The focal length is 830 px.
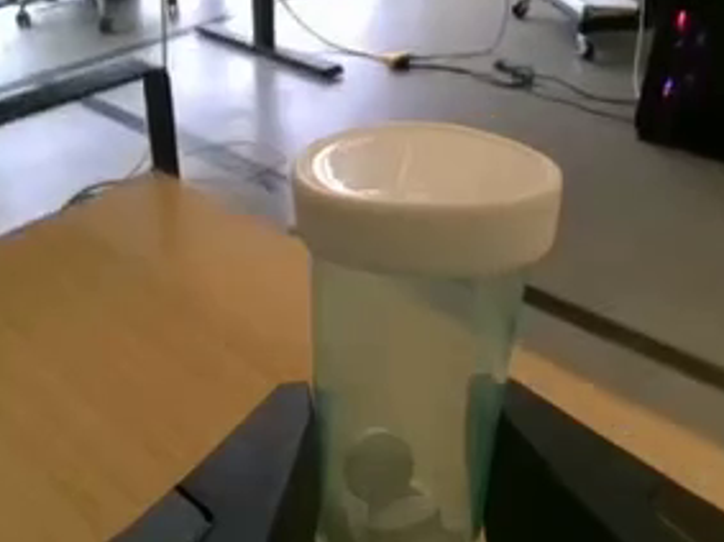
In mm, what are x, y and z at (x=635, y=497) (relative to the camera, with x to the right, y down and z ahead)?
(24, 20, 73)

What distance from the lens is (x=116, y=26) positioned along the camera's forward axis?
134.26 inches

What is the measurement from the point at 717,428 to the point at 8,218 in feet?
5.808

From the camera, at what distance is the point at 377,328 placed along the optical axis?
8.2 centimetres

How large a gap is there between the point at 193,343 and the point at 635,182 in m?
2.349

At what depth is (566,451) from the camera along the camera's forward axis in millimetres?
83

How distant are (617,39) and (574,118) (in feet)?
2.520

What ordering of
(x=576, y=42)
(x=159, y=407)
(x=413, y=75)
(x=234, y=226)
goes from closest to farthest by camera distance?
(x=159, y=407) → (x=234, y=226) → (x=413, y=75) → (x=576, y=42)

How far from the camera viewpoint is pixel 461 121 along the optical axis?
2.676 metres

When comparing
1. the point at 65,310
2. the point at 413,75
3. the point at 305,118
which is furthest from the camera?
the point at 413,75

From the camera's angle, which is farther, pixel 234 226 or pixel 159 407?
pixel 234 226

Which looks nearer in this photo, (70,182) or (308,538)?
(308,538)

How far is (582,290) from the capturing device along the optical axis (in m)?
1.947

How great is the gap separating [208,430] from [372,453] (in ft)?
0.248

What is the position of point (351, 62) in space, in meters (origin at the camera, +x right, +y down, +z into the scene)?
(-0.042, -0.772, 3.076)

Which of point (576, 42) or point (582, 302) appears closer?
point (582, 302)

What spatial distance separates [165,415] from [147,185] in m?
0.095

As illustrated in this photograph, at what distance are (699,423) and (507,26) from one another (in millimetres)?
2239

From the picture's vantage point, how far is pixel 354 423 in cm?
8.8

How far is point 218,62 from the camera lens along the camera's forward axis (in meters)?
3.060

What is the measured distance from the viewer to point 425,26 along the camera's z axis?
3404 mm

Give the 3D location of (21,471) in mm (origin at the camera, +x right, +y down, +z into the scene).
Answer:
(-61, 36, 146)

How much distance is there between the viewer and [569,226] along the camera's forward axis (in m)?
2.167
